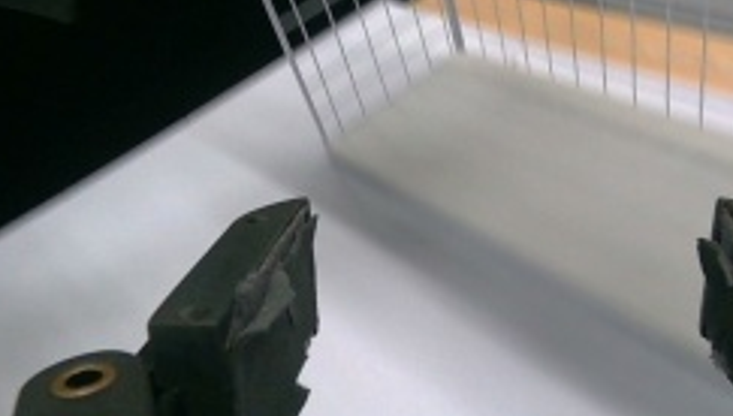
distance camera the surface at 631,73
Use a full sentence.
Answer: Looking through the camera, the surface at 631,73 is about 44.9cm away.
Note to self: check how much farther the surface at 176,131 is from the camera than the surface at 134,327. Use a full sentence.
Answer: Subtracting the depth of the surface at 134,327 from that of the surface at 176,131 gives 17.1cm.
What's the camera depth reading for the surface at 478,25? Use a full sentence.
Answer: Looking through the camera, the surface at 478,25 is about 57.9cm away.
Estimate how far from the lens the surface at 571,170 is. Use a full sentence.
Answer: The surface at 571,170 sits 41.1cm from the camera.
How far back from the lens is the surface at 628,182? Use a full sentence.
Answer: The depth at the surface at 628,182 is 38.6cm.
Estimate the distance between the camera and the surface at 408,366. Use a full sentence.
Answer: The surface at 408,366 has a depth from the camera of 36.2cm.
